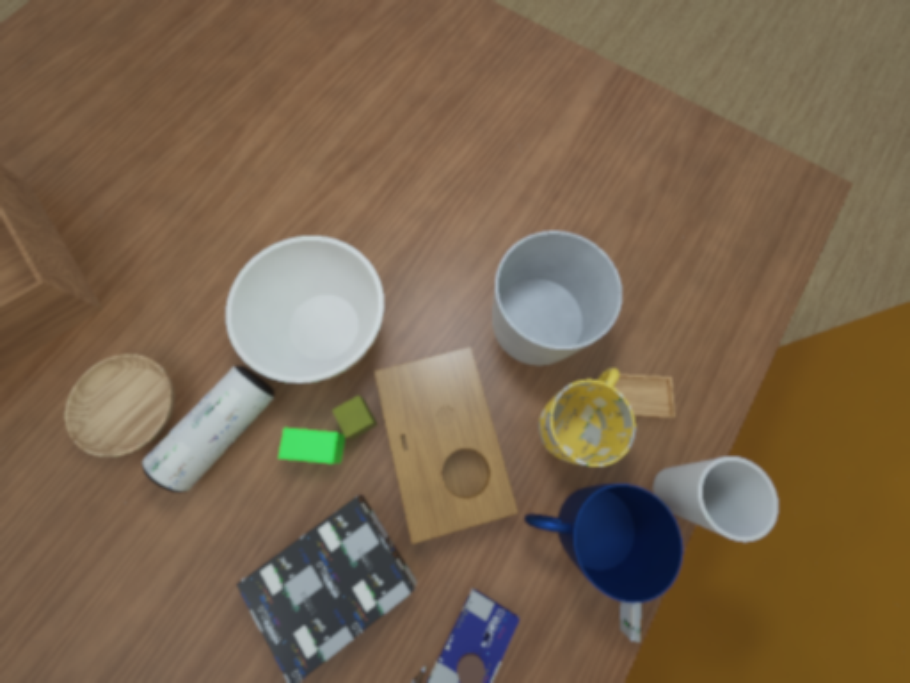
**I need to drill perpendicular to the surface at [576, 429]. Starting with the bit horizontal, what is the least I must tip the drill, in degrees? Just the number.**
90

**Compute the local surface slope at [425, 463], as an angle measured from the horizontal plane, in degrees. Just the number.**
0

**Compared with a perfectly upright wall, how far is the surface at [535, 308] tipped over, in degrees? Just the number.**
90

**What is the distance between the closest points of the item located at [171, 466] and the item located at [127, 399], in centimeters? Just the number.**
1.6

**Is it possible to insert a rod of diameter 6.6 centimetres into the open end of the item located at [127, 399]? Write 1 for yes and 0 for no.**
1

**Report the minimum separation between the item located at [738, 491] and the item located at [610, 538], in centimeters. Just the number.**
1.9

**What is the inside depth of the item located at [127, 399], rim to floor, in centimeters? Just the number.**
1.8

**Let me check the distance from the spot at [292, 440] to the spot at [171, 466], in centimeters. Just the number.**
11.5

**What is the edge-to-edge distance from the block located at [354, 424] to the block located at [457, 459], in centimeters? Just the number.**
1.2

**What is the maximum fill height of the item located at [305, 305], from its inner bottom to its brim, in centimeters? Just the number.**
7.1

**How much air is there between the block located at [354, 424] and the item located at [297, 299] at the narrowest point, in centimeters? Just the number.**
3.1

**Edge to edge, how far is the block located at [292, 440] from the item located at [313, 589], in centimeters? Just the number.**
4.1

